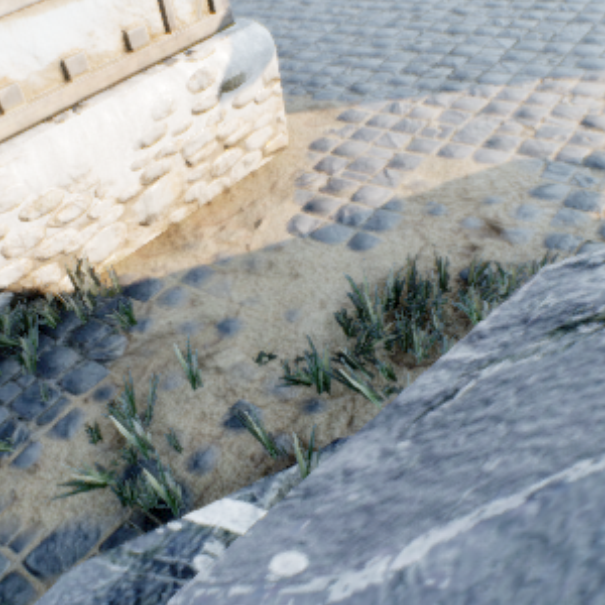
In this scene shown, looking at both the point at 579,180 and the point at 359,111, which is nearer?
the point at 579,180

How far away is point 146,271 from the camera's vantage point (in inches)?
165

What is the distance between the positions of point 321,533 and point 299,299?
238 cm

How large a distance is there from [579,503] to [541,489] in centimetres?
7

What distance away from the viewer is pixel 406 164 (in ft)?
15.8

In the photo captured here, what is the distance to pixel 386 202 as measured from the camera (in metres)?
4.46

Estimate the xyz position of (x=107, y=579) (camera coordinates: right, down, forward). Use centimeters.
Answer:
(-73, 103, 235)

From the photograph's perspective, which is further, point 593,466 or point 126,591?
point 126,591

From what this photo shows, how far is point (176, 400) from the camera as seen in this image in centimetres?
332

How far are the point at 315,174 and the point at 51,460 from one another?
2.81 metres

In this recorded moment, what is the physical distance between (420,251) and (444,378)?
226 cm

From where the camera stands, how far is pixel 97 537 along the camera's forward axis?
9.08 ft

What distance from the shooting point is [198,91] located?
4308mm

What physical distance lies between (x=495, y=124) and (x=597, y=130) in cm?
70

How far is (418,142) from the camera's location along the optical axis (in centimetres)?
503

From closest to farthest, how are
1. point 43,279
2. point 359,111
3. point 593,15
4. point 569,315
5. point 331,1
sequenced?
1. point 569,315
2. point 43,279
3. point 359,111
4. point 593,15
5. point 331,1

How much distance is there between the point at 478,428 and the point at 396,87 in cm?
481

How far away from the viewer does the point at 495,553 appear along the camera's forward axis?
1257 mm

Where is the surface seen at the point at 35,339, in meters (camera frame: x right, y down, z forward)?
(-1.52, 0.21, 3.53)

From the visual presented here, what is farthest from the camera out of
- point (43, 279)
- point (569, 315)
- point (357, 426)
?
point (43, 279)

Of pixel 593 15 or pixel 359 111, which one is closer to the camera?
pixel 359 111

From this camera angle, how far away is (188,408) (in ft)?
10.7

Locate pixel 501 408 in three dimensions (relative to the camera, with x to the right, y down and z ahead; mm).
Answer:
(461, 249, 1582)
